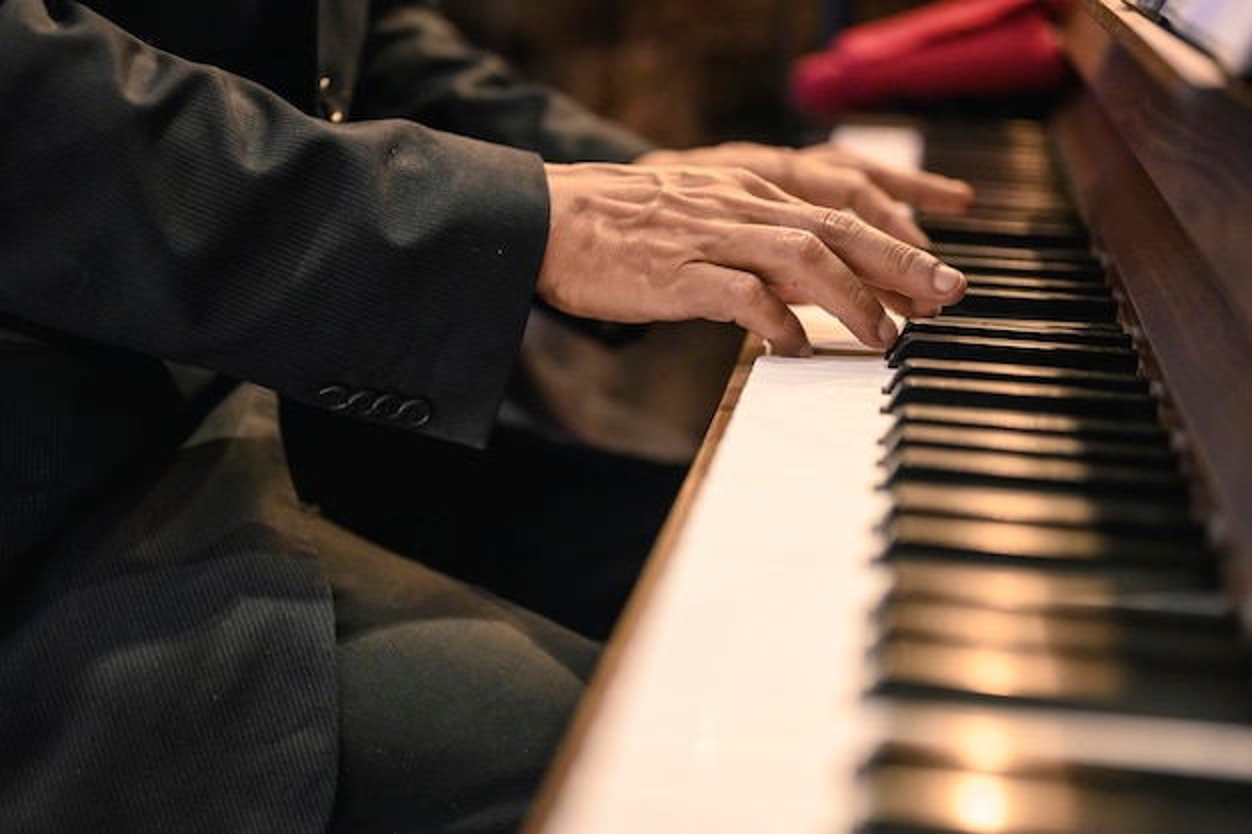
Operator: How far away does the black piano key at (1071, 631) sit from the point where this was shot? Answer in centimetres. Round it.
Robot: Roughly 51 centimetres
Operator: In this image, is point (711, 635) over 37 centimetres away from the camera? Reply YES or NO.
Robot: YES
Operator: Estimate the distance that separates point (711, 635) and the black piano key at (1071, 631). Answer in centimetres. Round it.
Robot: Roughly 9 centimetres
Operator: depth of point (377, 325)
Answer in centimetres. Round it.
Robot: Roughly 67 centimetres
